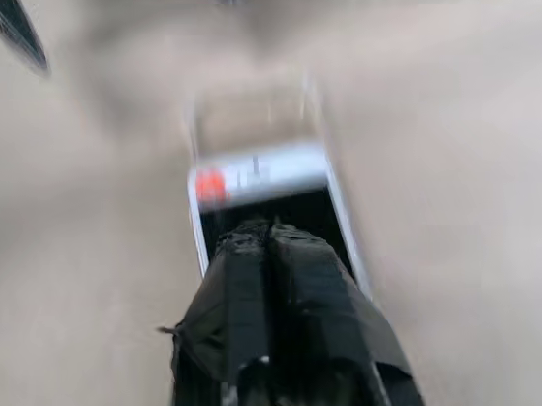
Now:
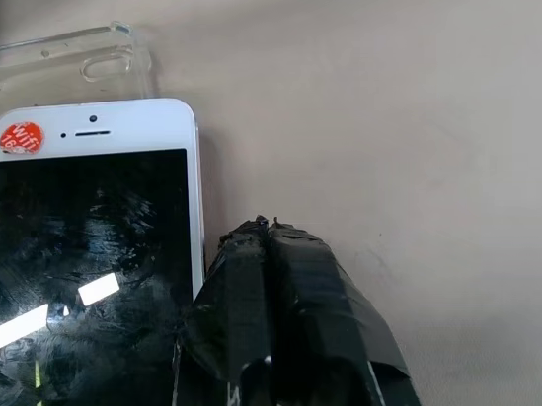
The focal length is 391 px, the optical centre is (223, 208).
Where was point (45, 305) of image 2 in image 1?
hidden
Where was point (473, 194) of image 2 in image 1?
out of view
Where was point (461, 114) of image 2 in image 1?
out of view
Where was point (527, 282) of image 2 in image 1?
out of view
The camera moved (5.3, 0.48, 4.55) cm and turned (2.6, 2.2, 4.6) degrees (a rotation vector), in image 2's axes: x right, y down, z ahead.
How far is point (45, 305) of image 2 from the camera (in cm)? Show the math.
Match in image 1: hidden, so can't triangulate
Depth by eye ≈ 9.7 cm
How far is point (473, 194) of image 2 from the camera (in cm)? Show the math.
Match in image 1: out of view, so can't triangulate
Depth by eye ≈ 11.2 cm
